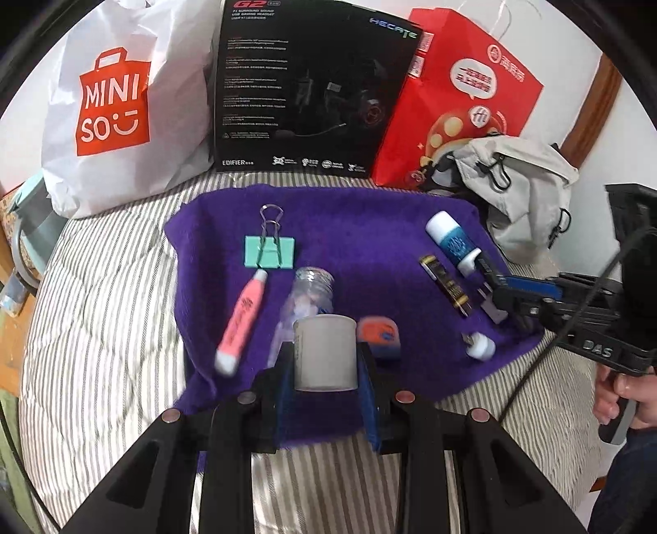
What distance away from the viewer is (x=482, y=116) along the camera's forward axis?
226 mm

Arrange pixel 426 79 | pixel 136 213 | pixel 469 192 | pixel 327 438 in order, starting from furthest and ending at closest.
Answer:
1. pixel 469 192
2. pixel 136 213
3. pixel 426 79
4. pixel 327 438

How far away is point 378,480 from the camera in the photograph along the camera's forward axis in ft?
0.458

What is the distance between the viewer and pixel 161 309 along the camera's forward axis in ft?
0.587

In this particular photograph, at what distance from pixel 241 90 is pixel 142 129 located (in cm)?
11.2

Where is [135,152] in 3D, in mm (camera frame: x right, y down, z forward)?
(-181, -127, 166)

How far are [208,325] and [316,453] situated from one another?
0.384 ft

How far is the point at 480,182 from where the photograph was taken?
10.19 inches

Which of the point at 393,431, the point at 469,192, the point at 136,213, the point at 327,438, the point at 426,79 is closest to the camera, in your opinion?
the point at 393,431

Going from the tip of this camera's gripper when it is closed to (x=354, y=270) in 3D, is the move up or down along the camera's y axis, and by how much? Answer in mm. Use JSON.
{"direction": "up", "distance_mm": 47}

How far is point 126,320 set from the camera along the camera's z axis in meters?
0.165

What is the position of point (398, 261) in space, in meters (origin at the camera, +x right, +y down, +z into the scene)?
(0.077, -0.024, 0.252)

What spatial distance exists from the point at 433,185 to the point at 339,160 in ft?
0.478

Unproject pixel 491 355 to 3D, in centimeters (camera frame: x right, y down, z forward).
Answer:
(15.7, 6.6, 19.2)

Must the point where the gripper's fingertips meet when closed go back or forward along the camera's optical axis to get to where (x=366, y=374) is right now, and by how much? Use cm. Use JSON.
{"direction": "back", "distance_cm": 4.0}

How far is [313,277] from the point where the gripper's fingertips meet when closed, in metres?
0.066

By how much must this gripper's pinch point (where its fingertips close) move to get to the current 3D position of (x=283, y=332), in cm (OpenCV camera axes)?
(-2.7, -0.3, 3.4)

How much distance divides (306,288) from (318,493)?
0.485ft

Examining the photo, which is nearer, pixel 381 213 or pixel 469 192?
pixel 381 213

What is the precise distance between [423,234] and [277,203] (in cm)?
17.4

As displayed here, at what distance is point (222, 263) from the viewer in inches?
8.05

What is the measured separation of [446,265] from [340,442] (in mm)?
216

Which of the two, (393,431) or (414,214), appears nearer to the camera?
(393,431)

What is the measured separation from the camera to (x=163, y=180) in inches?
8.75

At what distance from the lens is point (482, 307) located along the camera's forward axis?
0.785 feet

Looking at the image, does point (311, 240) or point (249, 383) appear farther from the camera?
point (311, 240)

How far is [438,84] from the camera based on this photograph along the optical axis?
0.199 m
